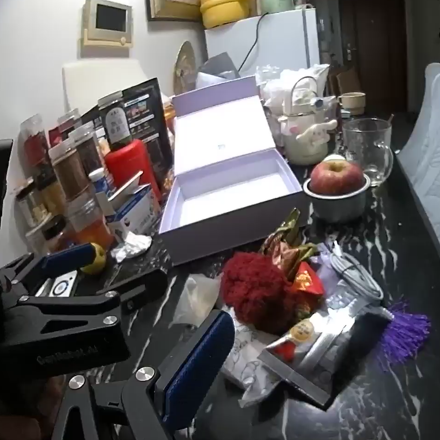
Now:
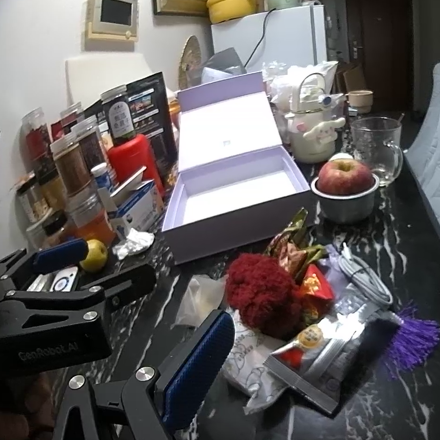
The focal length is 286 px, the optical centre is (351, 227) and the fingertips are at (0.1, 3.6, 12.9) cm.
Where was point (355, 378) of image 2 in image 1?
[348, 371]
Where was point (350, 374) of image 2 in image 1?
[342, 367]
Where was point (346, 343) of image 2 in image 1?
[336, 336]
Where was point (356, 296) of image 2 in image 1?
[347, 291]
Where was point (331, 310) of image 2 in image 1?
[323, 305]
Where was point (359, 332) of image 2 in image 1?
[349, 325]
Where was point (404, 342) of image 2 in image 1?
[394, 336]
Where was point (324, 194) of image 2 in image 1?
[315, 194]
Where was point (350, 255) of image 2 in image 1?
[341, 252]
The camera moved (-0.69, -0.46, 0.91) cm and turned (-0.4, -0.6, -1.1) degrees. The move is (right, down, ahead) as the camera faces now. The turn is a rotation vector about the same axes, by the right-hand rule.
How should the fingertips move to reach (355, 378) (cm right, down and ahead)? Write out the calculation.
Match in image 1: (348, 371)
Lens distortion: too large to triangulate
Depth by eye ~ 22.7 cm
Right of the camera ~ 0.4 cm
Down from the camera ~ 13.3 cm
Offset = (right, down, depth) - fingertips = (0.4, 13.3, 22.7) - (0.1, 3.6, 12.9) = (0.3, 9.7, 9.8) cm
Between the fingers? no
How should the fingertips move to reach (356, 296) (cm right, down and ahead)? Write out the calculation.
Match in image 1: (347, 291)
Lens distortion: small
Corrected for the turn = (347, 291) rotated by (0.4, 0.6, 1.1) degrees = (349, 289)
Disparity in x = 349 - 356 = -7 px, too small to triangulate
Depth by eye ~ 25.9 cm
Right of the camera = (x - centre x) * depth / focal length = (356 - 351) * 25.9 / 286 = 0.5 cm
Down from the camera = (y - centre y) * depth / focal length = (296 - 227) * 25.9 / 286 = 6.2 cm
Offset = (right, down, depth) - fingertips = (0.5, 6.2, 25.9) - (0.1, 3.6, 12.9) = (0.4, 2.6, 13.0) cm
Between the fingers? no
